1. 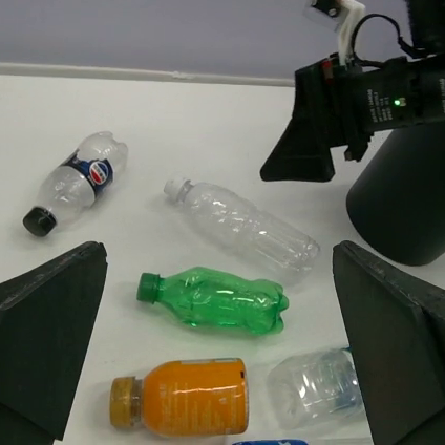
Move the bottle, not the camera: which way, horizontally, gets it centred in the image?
right
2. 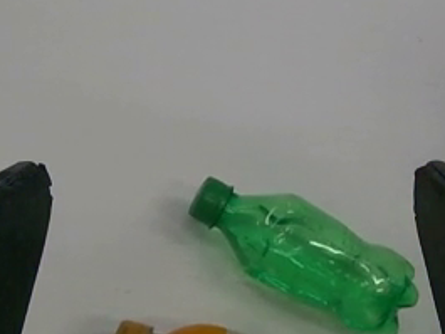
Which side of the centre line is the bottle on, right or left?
right
